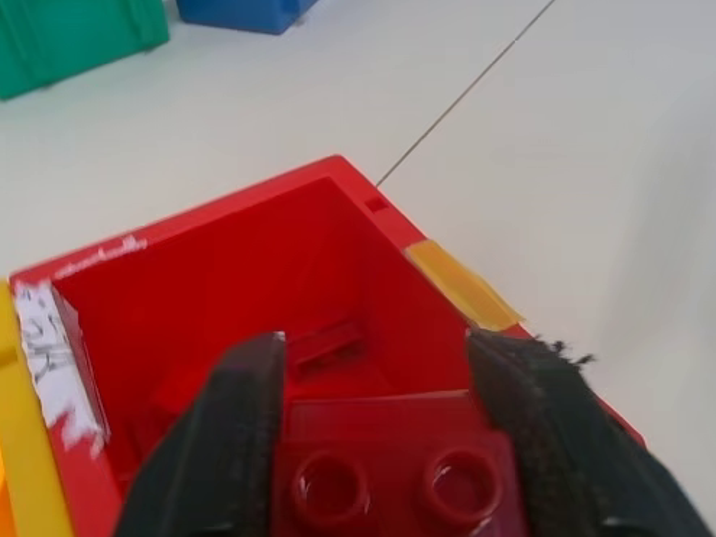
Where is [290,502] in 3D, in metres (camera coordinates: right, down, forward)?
(-0.008, 0.029, 0.068)

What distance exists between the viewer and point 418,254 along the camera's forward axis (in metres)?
0.172

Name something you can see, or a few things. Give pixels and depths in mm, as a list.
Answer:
- bright red studded block (395, 526): 68 mm

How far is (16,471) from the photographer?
128mm

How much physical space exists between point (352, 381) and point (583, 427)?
0.522 feet

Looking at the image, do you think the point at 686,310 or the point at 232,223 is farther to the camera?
the point at 686,310

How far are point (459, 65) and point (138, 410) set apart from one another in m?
0.335

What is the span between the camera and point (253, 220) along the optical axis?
0.646 ft

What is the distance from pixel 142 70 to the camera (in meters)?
0.440

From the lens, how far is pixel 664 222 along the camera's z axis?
0.947 ft

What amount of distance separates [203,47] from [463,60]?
0.207 meters

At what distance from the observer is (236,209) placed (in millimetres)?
193

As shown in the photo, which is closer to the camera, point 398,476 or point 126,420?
point 398,476

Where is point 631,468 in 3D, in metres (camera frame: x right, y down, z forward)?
(0.030, 0.022, 0.062)

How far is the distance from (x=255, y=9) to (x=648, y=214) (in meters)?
0.338

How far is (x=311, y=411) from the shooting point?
87 millimetres

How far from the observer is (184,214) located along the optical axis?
0.628ft

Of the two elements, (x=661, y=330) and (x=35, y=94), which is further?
(x=35, y=94)
